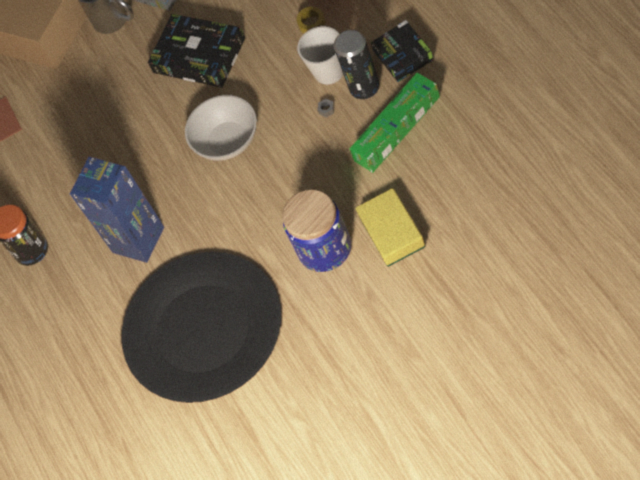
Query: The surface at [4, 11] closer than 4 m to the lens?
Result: Yes.
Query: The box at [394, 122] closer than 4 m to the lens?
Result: Yes.
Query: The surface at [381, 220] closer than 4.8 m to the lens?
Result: Yes.
